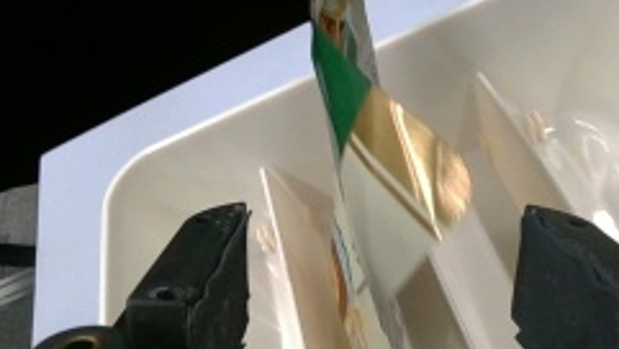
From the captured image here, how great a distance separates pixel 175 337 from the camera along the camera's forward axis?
0.228 ft

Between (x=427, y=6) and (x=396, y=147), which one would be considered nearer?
(x=396, y=147)

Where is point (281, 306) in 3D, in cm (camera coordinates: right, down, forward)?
(-1.5, 6.9, 28.7)

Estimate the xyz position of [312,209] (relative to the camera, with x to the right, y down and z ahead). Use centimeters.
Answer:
(0.1, 1.8, 28.2)

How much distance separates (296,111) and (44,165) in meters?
0.273

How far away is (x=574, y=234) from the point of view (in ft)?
0.276

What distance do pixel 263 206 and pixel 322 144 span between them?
4.8 centimetres

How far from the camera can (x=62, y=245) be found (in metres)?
0.377

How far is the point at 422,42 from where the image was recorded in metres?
0.236

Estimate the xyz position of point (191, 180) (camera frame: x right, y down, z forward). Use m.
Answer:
(-0.055, 0.003, 0.264)

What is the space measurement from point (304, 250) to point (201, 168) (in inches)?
2.39

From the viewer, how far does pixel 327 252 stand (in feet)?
0.900

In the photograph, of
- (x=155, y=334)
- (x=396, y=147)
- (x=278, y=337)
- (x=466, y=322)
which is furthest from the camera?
(x=278, y=337)

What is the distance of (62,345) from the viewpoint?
0.223ft

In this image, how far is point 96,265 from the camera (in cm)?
35.4

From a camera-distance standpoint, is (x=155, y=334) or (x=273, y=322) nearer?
(x=155, y=334)

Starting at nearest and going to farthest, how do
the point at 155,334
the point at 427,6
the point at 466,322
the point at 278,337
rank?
the point at 155,334 < the point at 466,322 < the point at 278,337 < the point at 427,6

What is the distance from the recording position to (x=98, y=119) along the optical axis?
3.878 feet

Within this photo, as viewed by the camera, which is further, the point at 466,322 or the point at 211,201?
the point at 211,201

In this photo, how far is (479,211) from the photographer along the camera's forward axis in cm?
27.2

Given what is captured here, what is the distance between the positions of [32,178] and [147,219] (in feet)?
3.877

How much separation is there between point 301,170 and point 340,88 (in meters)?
0.165

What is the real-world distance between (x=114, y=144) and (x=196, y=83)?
7.6 centimetres
